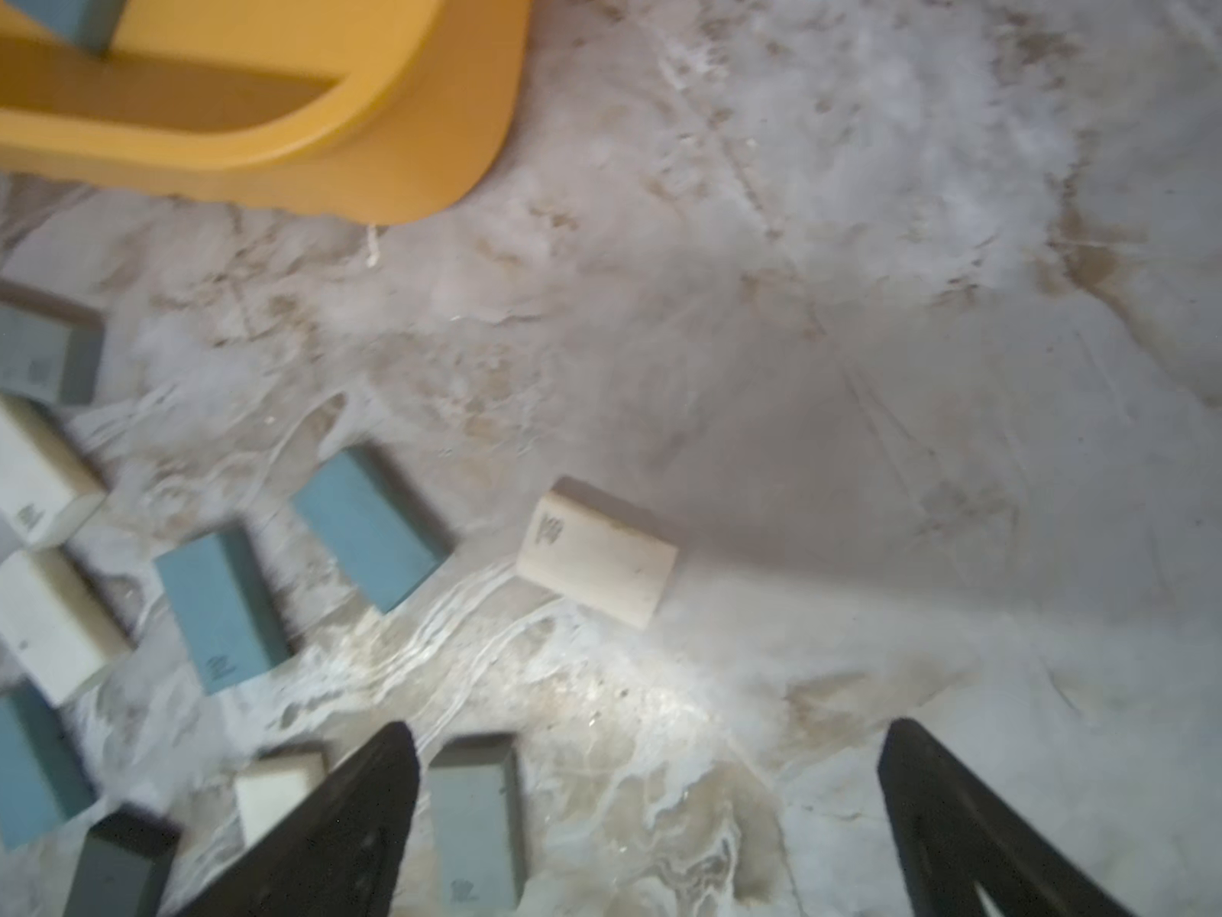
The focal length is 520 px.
The 3D distance between the shallow yellow plastic storage box @ 299,138 and the white block eraser @ 599,562 comes to 11.2cm.
Measured from the camera, the closer of the shallow yellow plastic storage box and the white block eraser @ 599,562 is the shallow yellow plastic storage box.
The longest measurement of the white block eraser @ 599,562 is around 4.3cm.
A grasp on the white block eraser @ 599,562 requires a jaw opening of about 2.5cm.
